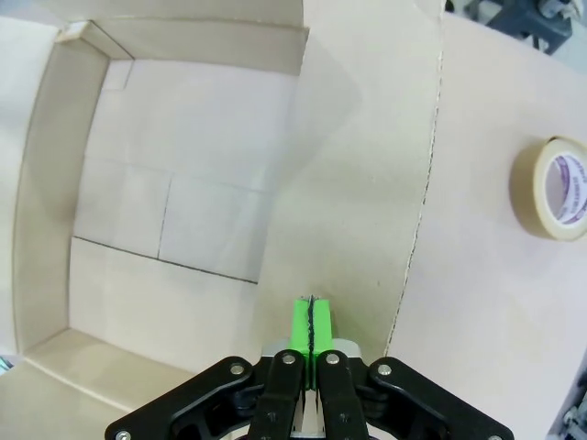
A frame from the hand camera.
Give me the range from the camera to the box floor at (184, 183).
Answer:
The depth of the box floor at (184, 183) is 334mm.
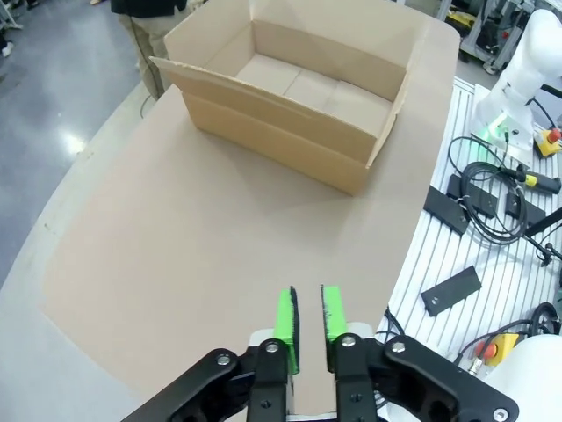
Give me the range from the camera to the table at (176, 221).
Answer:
The depth of the table at (176, 221) is 542mm.
